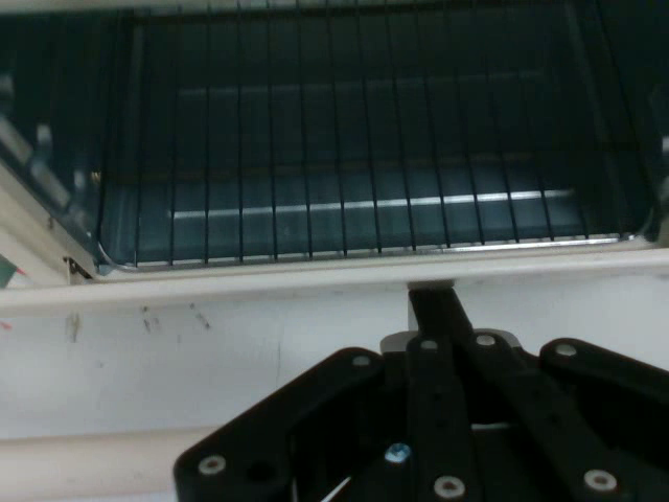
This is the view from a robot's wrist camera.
Input: Let me know the depth of point (56, 354).
Output: 44.2 centimetres
Input: Let me know the depth of point (464, 152).
Output: 48.9 centimetres
Input: Let me know the depth of point (136, 60).
Output: 51.5 centimetres
Input: Let me know the depth of point (349, 27).
Output: 53.2 centimetres
Input: Let me know the depth of point (303, 66).
Output: 51.9 centimetres
Input: Let me know the depth of point (597, 309).
Output: 45.3 centimetres
Input: From this vantage point, how far off is point (600, 241)?
Output: 45.2 centimetres
Input: Point (464, 152) is how far from point (136, 60)?
Output: 27.3 centimetres
